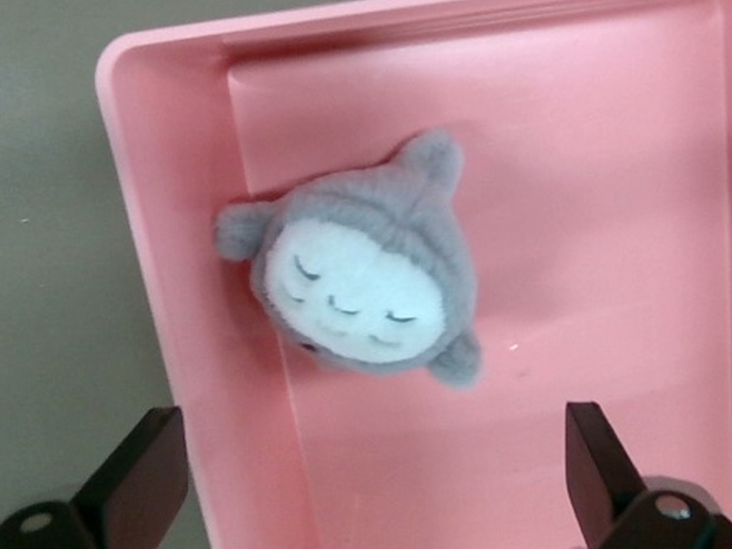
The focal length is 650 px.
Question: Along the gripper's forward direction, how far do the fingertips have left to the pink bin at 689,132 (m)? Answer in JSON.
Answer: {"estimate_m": 0.133}

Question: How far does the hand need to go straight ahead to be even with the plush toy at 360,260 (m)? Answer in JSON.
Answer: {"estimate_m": 0.062}

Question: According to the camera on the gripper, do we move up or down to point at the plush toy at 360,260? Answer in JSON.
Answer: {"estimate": "up"}

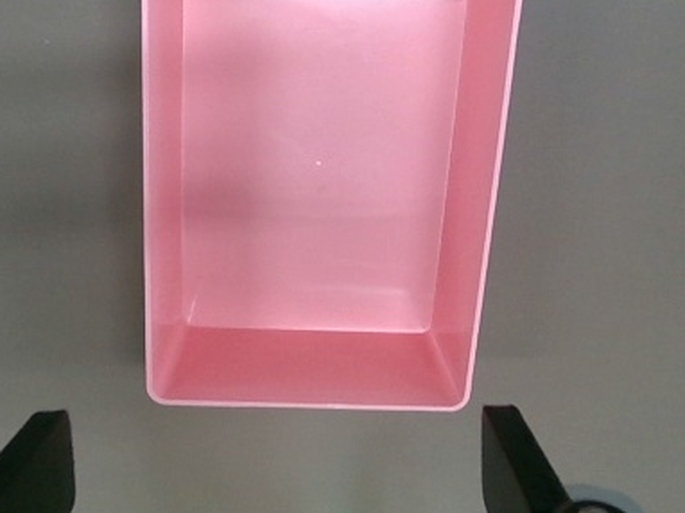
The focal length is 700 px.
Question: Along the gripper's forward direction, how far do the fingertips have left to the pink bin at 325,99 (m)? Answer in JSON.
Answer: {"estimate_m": 0.401}

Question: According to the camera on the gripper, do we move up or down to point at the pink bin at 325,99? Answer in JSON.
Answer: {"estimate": "up"}

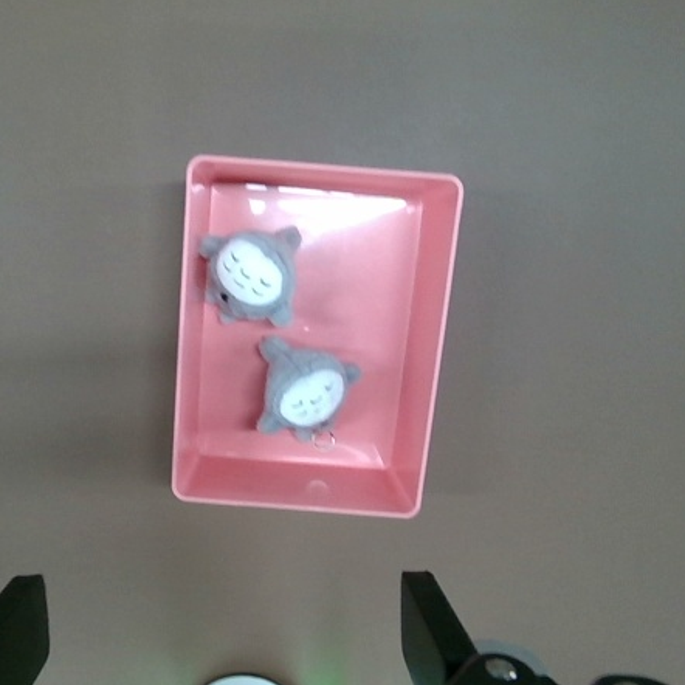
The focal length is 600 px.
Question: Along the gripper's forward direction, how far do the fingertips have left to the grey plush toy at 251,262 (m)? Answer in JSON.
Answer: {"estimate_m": 0.412}

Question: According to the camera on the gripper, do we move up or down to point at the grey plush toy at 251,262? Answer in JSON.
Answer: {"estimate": "up"}

